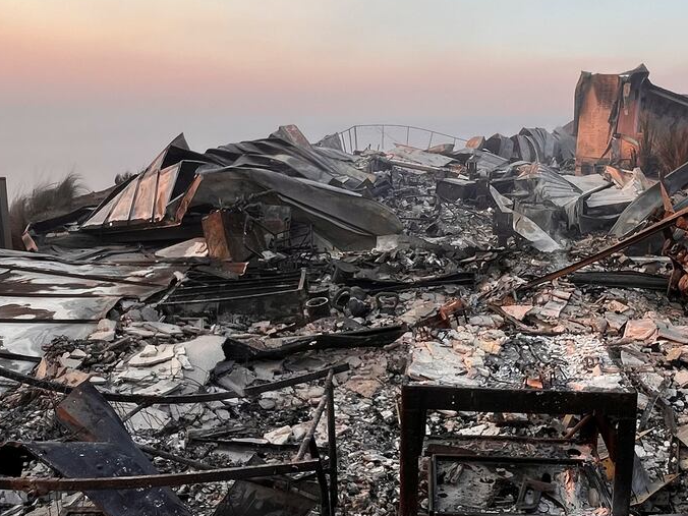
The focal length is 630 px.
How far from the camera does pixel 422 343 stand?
586 cm

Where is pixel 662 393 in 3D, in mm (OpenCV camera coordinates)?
(2370, 996, 4506)

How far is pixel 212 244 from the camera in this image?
28.4ft

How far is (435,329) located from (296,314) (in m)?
1.61

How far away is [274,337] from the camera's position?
253 inches

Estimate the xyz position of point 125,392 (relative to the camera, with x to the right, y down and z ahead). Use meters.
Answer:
(-1.62, 1.00, 5.26)

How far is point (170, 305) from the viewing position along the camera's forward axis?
7.05m

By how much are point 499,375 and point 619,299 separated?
7.47 ft

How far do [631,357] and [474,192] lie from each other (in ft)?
36.5

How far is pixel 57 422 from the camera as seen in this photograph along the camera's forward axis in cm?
494

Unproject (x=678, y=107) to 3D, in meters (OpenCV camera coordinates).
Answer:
(10.21, -4.57, 17.77)

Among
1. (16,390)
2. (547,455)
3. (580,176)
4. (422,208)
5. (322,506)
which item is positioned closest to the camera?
(322,506)

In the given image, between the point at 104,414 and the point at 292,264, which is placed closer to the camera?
the point at 104,414

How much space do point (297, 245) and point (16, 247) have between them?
18.6ft

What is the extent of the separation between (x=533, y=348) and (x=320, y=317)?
227 cm

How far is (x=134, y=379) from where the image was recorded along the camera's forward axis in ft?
17.9

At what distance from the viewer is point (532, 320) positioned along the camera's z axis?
20.6 feet

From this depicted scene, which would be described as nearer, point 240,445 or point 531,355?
point 240,445

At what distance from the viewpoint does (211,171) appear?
992 cm

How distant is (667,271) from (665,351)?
2.16 m

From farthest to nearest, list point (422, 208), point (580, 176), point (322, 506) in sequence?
point (580, 176), point (422, 208), point (322, 506)

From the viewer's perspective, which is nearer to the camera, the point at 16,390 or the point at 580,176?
the point at 16,390

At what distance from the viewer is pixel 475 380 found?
5.18 m
